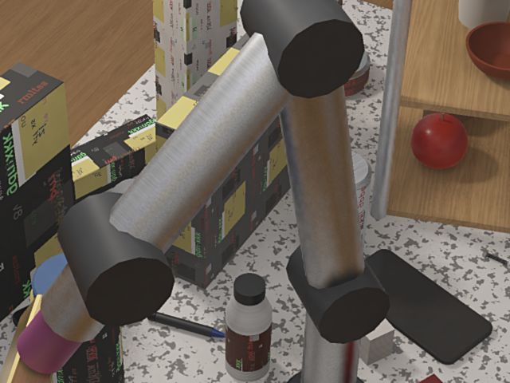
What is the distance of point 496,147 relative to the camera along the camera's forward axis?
157.0 centimetres

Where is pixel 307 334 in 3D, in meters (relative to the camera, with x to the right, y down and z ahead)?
(0.046, 0.125, 1.180)

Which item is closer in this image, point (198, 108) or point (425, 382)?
point (198, 108)

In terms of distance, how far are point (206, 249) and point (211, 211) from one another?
0.05m

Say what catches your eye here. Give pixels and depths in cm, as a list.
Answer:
- bottle (248, 329): 126.2 cm
- pen (186, 325): 135.3 cm

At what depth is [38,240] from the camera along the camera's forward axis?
1.36m

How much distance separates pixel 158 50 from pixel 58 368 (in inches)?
23.10

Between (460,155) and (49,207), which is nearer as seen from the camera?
(49,207)

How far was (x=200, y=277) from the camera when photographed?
4.570 ft

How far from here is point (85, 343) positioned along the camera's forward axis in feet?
3.95

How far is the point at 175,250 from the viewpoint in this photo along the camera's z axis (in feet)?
4.55

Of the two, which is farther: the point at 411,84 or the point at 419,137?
the point at 419,137

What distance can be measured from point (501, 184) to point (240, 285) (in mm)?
409

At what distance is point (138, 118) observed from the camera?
154.7 centimetres

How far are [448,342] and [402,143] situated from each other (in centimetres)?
30.7

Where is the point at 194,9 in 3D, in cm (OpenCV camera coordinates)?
(-6.5, -19.6, 144.9)

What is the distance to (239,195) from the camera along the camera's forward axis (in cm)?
139.2

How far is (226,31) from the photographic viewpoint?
150.2 centimetres
